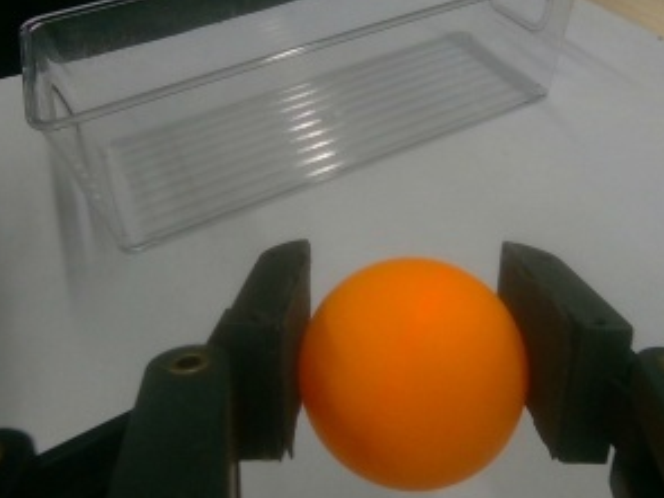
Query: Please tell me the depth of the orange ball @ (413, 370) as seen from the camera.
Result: about 2.4 in
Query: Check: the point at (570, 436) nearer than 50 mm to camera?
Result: no
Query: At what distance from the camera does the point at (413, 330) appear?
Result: about 2.5 in
